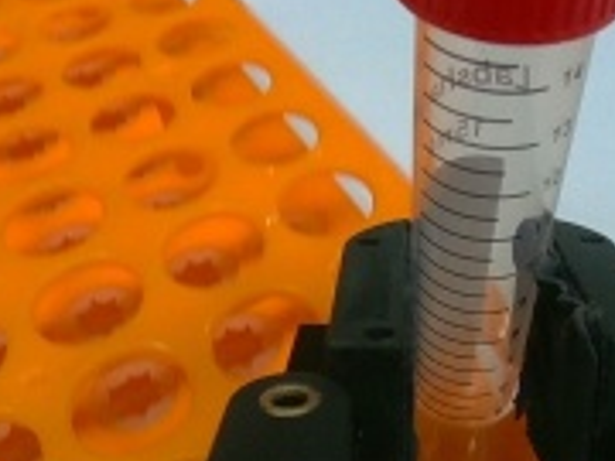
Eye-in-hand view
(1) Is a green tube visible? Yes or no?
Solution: no
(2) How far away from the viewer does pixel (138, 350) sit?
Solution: 12.3 cm
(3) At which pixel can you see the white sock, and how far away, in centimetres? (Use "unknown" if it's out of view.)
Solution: unknown
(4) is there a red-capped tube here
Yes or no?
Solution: yes
